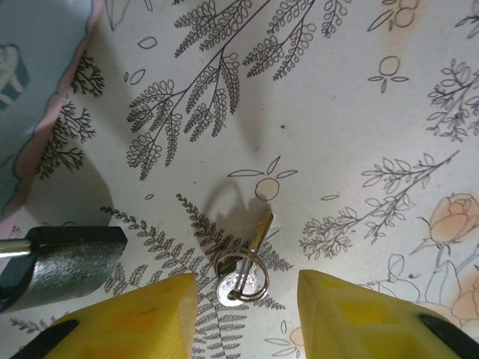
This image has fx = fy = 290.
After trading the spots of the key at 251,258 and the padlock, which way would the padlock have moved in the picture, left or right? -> Right
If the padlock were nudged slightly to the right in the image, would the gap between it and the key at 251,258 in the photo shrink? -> Yes
